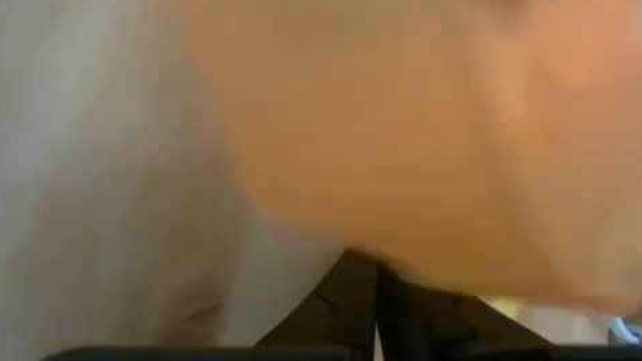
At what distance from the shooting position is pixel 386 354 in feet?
0.286

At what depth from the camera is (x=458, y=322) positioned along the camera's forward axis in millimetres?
63

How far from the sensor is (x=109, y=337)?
3.34 inches

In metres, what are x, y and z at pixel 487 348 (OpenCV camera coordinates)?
(0.021, 0.021, 0.055)

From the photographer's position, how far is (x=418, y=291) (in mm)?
74

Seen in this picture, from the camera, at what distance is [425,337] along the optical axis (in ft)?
0.207

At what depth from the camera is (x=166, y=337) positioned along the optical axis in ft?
0.299

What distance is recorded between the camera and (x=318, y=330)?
61mm

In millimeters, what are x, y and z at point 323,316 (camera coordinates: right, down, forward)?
(0, 20, 65)

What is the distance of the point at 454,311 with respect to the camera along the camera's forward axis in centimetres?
6.6

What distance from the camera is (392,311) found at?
0.081 m
